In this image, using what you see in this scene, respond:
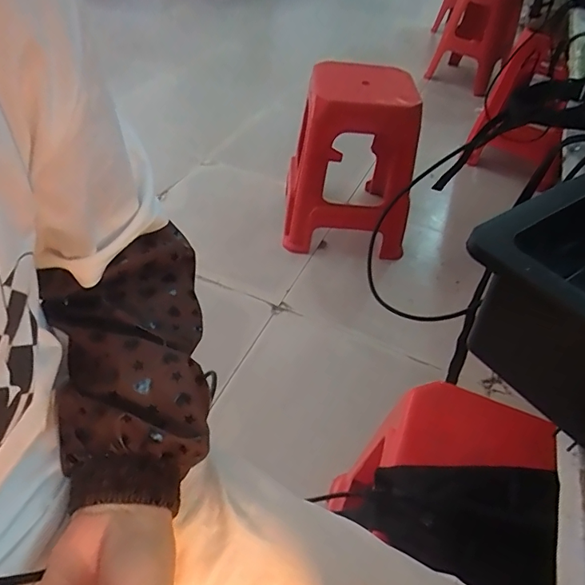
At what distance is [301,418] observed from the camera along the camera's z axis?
1185mm

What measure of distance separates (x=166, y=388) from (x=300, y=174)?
119.2 centimetres

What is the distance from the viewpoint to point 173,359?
30.3 centimetres

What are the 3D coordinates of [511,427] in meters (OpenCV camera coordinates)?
(0.271, 0.168, 0.582)

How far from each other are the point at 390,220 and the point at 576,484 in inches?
46.69

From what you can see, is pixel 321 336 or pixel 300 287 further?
pixel 300 287

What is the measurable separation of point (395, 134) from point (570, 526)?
109.4 cm

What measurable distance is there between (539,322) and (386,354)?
961mm

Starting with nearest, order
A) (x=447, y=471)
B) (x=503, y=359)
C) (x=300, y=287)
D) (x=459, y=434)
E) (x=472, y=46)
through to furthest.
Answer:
(x=503, y=359)
(x=447, y=471)
(x=459, y=434)
(x=300, y=287)
(x=472, y=46)

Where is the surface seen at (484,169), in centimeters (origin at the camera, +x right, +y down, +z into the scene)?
(78.1, -50.2, 191.1)

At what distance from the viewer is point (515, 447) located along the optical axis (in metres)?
0.57

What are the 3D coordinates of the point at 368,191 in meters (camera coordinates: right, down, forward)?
(0.271, -0.358, 1.667)

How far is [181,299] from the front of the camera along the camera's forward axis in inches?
14.13

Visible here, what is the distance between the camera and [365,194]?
5.517 feet

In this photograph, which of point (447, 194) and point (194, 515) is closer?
point (194, 515)

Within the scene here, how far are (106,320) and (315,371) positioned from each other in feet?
3.12

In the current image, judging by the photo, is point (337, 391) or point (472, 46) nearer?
point (337, 391)

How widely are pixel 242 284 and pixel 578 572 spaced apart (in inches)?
46.78

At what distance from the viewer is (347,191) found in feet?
5.69

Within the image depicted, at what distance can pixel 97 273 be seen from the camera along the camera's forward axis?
306mm

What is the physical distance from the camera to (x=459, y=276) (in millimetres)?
1358

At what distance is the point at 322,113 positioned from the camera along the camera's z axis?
4.026 ft

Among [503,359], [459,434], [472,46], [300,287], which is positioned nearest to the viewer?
[503,359]
